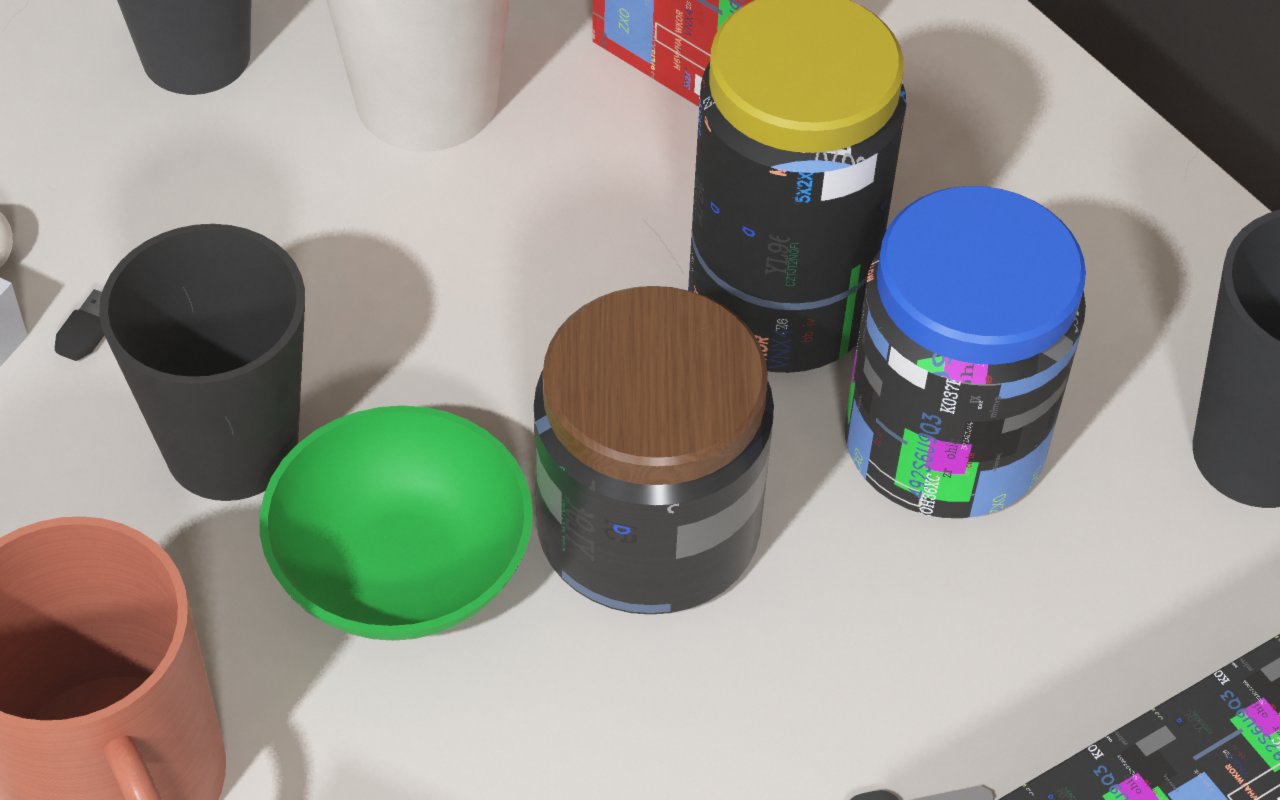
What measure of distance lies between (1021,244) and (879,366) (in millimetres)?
65

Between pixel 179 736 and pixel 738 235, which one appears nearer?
pixel 179 736

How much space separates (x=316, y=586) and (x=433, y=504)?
0.056 m

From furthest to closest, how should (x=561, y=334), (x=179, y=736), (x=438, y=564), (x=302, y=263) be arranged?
(x=302, y=263) > (x=438, y=564) > (x=561, y=334) > (x=179, y=736)

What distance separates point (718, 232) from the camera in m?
0.869

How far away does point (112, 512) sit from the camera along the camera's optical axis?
878 millimetres

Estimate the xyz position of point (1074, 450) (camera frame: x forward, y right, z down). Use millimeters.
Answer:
(904, 164, 19)

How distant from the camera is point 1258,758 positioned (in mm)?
785

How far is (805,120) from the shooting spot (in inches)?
31.89

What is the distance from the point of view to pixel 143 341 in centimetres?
85.9

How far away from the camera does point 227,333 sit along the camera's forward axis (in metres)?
0.883

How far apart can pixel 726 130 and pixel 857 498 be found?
15.2 cm

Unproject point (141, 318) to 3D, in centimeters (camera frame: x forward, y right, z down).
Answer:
(85.4, -17.8, -2.9)

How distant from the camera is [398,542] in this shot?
34.20 inches

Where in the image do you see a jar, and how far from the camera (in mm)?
(651, 449), 783 mm

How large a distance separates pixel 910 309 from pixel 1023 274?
0.042 metres

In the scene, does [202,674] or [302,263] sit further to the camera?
[302,263]

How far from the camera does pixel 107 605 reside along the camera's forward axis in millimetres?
795
